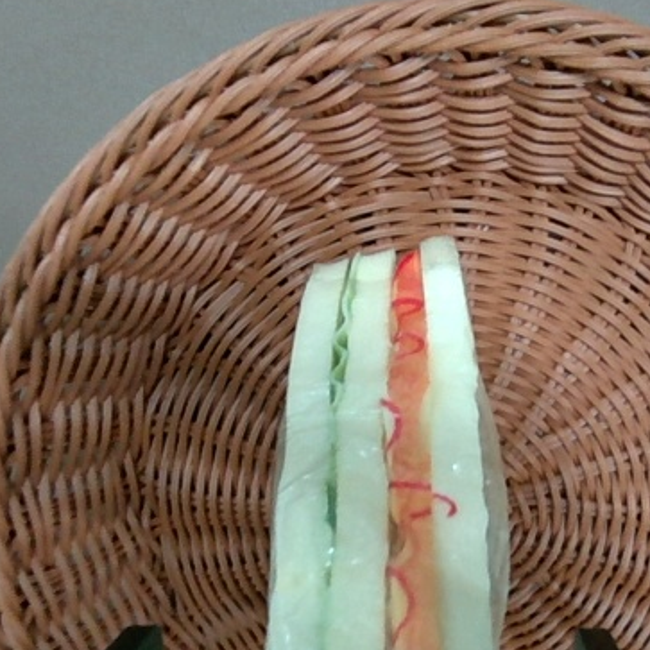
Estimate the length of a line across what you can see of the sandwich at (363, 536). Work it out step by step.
Physical span: about 5.5 cm
Edges: (273, 532), (507, 543)
Apparent span = sqrt((507 - 273)^2 + (543 - 532)^2) = 234 px
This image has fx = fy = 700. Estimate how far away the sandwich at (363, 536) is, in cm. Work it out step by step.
Depth = focal length * physical span / apparent span = 700 * 5.5 / 234 = 16.5 cm
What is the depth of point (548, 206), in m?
0.23
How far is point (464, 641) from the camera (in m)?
0.14
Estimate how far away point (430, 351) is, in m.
0.18
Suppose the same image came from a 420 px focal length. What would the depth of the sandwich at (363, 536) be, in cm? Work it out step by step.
Depth = focal length * physical span / apparent span = 420 * 5.5 / 234 = 9.9 cm
